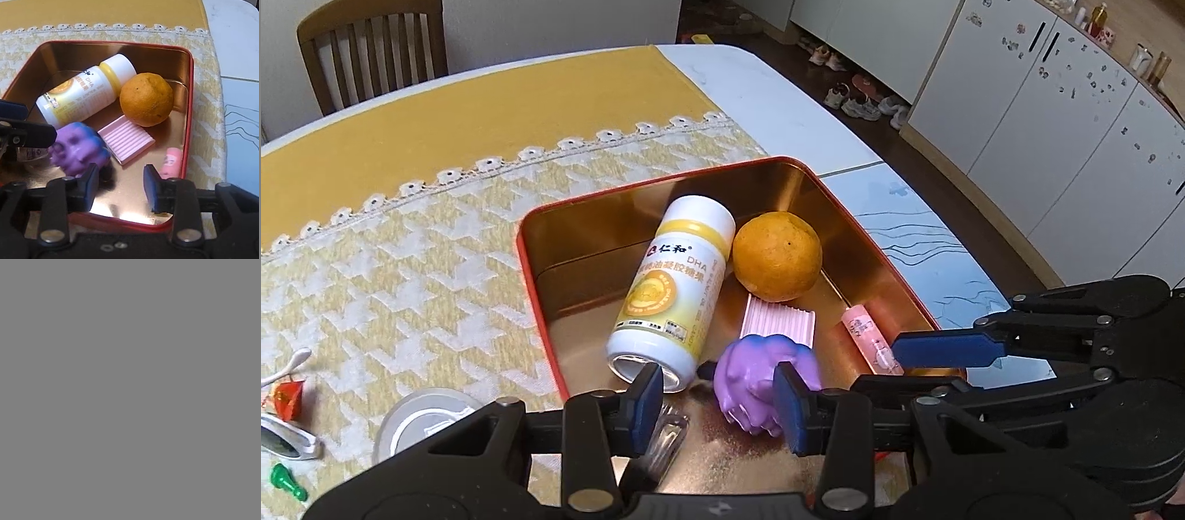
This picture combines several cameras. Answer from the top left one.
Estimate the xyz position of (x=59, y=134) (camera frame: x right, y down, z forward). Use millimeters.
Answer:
(-59, 4, 192)

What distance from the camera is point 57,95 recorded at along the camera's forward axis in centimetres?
21.6

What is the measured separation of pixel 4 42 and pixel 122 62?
0.983 ft

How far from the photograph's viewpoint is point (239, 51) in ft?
1.036

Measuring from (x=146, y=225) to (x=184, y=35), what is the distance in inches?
11.84

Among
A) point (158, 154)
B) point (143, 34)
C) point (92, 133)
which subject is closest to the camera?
point (92, 133)

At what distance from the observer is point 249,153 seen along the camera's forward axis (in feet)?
0.743

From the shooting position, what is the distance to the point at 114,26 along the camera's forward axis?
367mm

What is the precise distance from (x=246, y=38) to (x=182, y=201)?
35.8cm

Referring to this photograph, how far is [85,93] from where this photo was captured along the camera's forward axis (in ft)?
0.727

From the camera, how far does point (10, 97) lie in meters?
0.221

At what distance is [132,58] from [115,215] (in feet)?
0.554

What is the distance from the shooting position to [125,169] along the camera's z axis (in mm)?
221

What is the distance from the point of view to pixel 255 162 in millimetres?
220

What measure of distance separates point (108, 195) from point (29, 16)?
1.407ft

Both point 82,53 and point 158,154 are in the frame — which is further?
point 82,53

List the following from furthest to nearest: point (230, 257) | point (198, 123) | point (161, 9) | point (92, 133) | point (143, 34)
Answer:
point (161, 9), point (143, 34), point (198, 123), point (92, 133), point (230, 257)

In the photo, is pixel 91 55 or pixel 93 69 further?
pixel 91 55

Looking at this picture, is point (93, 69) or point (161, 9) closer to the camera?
point (93, 69)

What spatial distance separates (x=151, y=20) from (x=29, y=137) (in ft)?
1.042

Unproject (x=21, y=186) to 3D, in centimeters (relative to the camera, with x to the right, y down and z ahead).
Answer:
(-4.4, 2.4, 8.6)

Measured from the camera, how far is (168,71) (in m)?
0.255

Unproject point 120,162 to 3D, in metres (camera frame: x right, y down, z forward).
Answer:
(-0.008, 0.031, 0.216)
